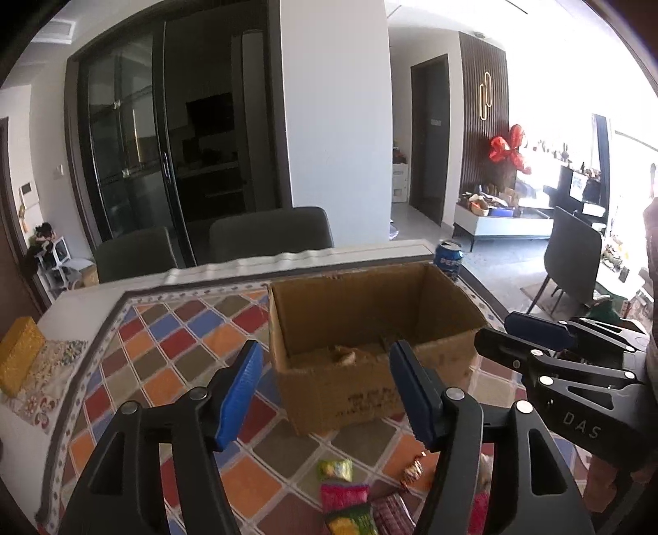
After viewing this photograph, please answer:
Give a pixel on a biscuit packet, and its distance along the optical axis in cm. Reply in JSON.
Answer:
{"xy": [346, 354], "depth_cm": 36.4}

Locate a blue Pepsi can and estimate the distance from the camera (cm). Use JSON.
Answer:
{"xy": [448, 257], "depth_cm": 47.3}

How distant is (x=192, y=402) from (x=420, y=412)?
7.4 cm

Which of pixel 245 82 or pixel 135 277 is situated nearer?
pixel 135 277

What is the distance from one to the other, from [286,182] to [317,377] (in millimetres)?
1278

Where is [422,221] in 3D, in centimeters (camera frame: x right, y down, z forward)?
(118.9, -72.2, 290.5)

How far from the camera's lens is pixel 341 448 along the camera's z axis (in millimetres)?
269

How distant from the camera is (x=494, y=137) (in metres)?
1.88

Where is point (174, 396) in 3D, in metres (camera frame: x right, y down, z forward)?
(-0.246, 0.189, 0.327)

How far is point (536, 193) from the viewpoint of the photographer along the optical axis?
219.9 cm

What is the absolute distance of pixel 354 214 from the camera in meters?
1.48

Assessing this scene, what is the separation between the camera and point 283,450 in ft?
0.88

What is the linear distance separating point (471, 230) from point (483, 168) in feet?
2.40

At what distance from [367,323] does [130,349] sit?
48.8 centimetres

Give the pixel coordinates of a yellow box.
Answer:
[19, 358]

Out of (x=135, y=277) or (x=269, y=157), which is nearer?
(x=135, y=277)

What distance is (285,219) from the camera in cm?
72.7

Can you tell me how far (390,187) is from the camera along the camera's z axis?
1.41 meters

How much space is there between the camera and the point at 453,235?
8.124ft

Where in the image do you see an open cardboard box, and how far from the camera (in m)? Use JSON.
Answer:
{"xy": [362, 321], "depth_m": 0.378}

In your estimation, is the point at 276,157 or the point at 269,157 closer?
the point at 276,157
